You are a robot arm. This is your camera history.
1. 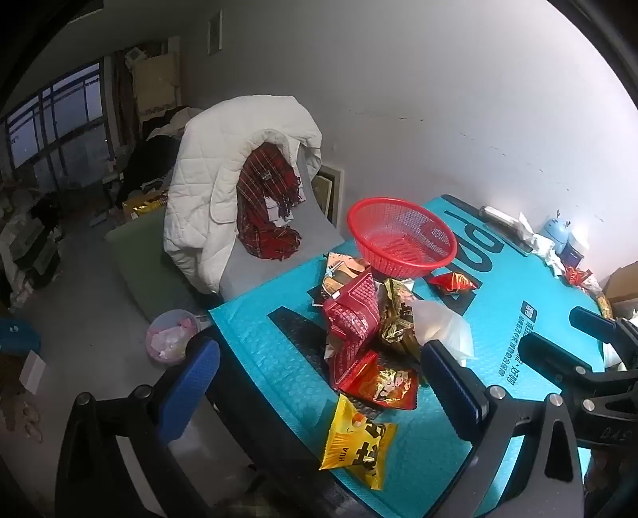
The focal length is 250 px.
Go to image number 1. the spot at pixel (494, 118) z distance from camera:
43.1cm.
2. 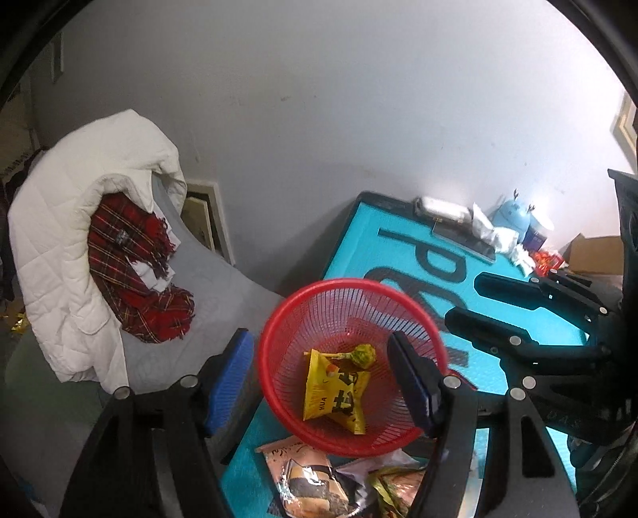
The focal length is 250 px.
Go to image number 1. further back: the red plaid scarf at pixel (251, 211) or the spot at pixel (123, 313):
The spot at pixel (123, 313).
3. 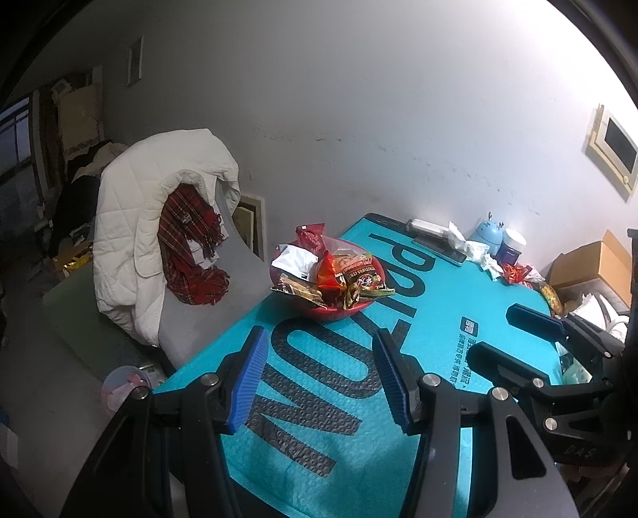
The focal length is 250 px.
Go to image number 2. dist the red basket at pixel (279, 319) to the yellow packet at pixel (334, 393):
8.5cm.
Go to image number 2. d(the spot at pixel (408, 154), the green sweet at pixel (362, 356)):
42.4cm.
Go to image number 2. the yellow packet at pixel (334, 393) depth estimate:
19.9cm.
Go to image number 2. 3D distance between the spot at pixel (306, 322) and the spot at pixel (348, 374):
7.3cm.
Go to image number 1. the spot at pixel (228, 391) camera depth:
22.3cm.
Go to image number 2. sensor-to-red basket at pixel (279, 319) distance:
22.1cm.
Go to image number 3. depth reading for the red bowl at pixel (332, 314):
31.7cm.
